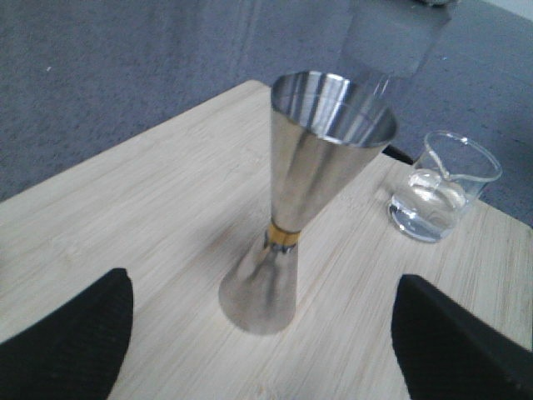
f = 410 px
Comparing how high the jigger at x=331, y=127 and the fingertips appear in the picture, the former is higher.
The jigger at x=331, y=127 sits 0.079 m from the gripper's fingertips.
